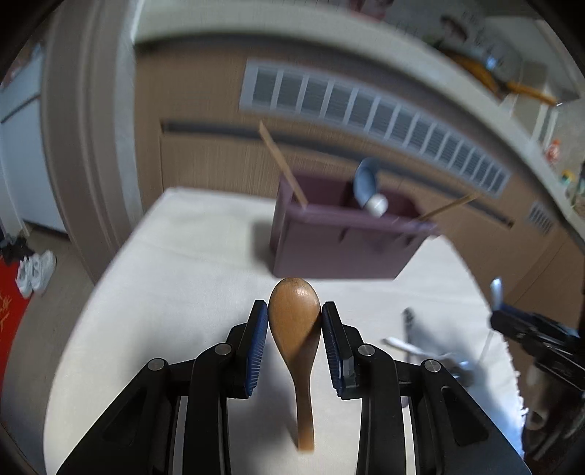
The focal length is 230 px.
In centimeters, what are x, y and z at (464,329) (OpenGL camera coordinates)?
(25.8, -12.4, -24.9)

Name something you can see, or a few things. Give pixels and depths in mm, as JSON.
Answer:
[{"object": "dark maroon utensil holder", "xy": [340, 241], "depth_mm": 225}, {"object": "wooden spoon", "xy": [295, 322], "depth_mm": 120}, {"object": "cream cloth", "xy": [190, 256], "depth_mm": 249}]

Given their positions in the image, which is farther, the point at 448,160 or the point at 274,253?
the point at 448,160

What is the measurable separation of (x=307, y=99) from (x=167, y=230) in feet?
0.89

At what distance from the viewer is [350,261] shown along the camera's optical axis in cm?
25.1

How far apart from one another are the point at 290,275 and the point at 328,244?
6.0 cm

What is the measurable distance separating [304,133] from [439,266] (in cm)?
33.1

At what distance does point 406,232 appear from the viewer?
0.708 ft

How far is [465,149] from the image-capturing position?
0.998 ft

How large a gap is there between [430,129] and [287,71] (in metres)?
0.25

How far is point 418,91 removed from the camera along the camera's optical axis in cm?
25.3

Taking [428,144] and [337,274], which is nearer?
[337,274]

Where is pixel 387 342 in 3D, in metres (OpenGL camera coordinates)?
(0.104, -0.107, -0.220)

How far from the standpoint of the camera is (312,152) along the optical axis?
343 millimetres

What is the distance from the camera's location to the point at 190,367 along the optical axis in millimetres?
74

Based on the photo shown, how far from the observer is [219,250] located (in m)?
0.27

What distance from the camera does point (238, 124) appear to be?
0.998 ft

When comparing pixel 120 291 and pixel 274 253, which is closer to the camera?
pixel 120 291
